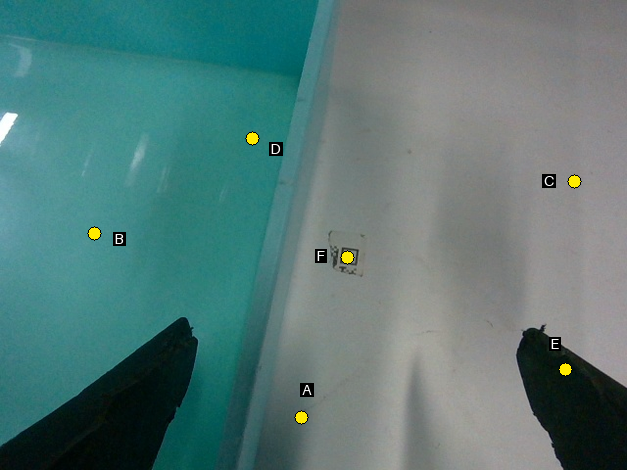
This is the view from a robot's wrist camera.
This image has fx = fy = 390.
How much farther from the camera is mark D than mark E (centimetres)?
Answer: 12
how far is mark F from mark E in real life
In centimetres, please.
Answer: 11
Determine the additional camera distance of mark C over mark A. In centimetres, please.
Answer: 4
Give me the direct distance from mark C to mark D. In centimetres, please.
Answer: 16
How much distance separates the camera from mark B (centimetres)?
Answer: 18
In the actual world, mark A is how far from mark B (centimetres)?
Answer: 12
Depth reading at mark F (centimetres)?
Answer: 18
